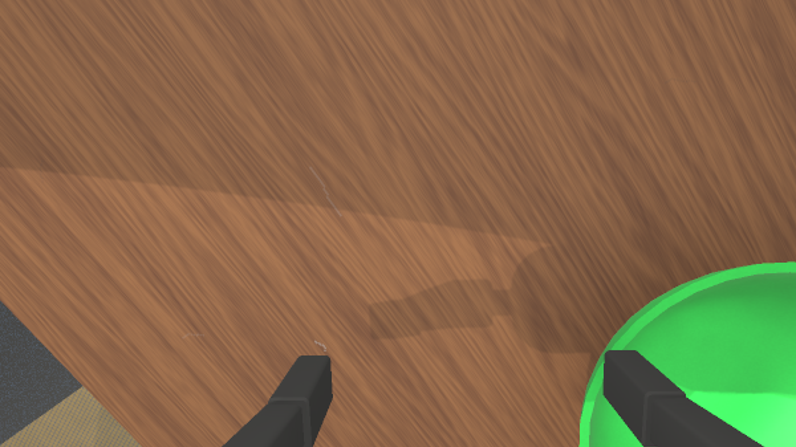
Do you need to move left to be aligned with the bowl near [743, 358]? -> No.
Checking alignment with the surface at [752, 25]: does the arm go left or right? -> Right.
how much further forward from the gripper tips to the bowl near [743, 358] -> 30 mm.
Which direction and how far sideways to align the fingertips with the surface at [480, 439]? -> Right by 10 mm.
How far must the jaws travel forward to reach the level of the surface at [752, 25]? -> 26 mm.
